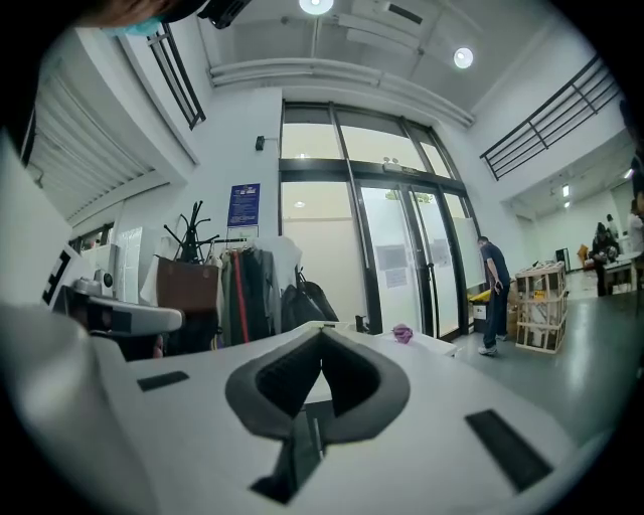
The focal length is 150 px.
Where along the depth axis is the spot at pixel 383,238, counting from the camera? No need to be exact. Reply in plain English. The picture puts the spot at pixel 383,238 at a depth of 1.8 m.
I'd like the distance from the camera to the spot at pixel 203,228. No need to be exact. Reply in plain English. The depth at the spot at pixel 203,228 is 1.2 m.
Is the spot at pixel 336,201 in excess of 0.86 m from the lens? Yes.
From the camera, how far is the spot at pixel 385,217? No need to be exact. Reply in plain English. In camera coordinates, the spot at pixel 385,217 has a depth of 1.9 m.
From this vantage point, how far off is the spot at pixel 417,318? No need to be exact. Reply in plain English. From the lens, the spot at pixel 417,318 is about 1.7 m away.
